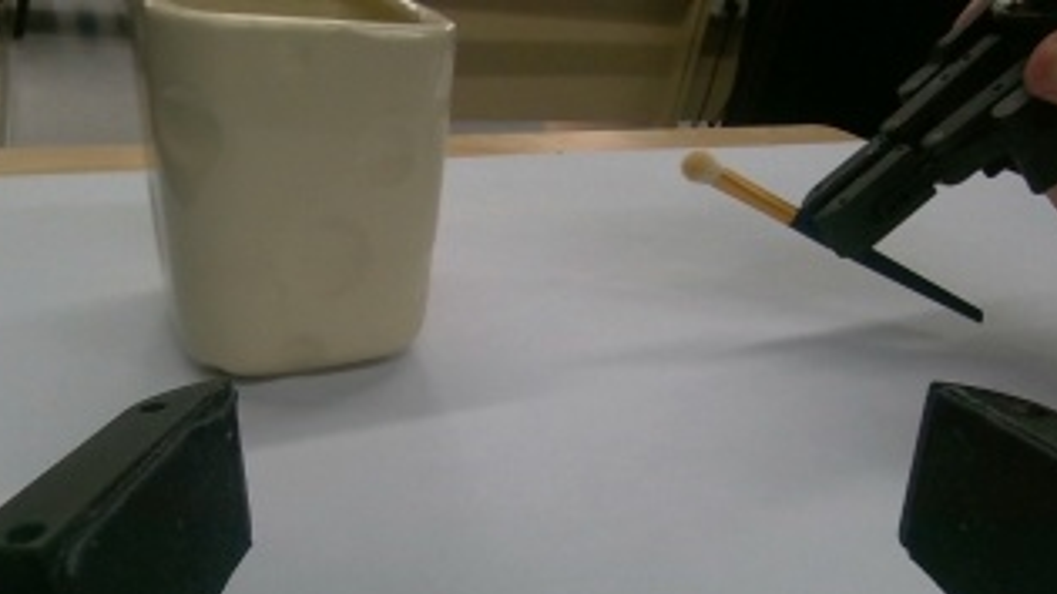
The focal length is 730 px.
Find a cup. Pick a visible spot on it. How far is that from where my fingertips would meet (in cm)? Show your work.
Where the fingertips would meet: at (562, 451), depth ≈ 11.4 cm
Cup: at (293, 88), depth ≈ 18.3 cm
Forward = object depth - fingertip depth = 18.3 - 11.4 = 6.9 cm
Right of the fingertips ≈ -6.2 cm
Down from the fingertips ≈ -8.7 cm
Distance = √(forward² + right² + down²) = √(6.9² + (-6.2)² + (-8.7)²) = 12.7 cm
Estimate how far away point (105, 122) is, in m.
2.376
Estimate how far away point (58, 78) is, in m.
2.687
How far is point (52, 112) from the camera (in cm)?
238.8
